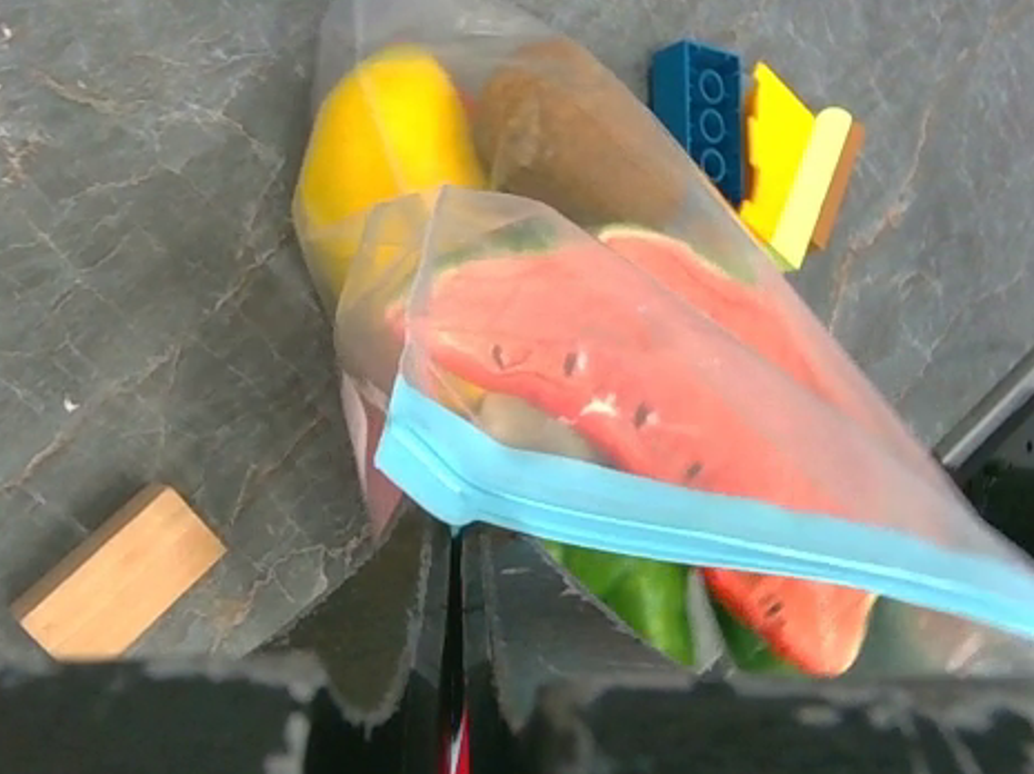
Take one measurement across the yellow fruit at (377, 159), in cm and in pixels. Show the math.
Physical span ≈ 5.9 cm
Edge pixels: (297, 221), (459, 96)
Apparent span = √((459 - 297)² + (221 - 96)²) = 205 px
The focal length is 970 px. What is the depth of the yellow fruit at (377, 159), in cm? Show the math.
Distance from the camera = focal length · physical span / apparent span = 970 · 5.9 / 205 = 27.9 cm
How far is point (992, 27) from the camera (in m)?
0.544
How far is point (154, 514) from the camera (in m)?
0.256
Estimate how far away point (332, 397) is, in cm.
31.1
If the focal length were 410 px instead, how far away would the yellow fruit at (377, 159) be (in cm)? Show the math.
Distance from the camera = focal length · physical span / apparent span = 410 · 5.9 / 205 = 11.8 cm
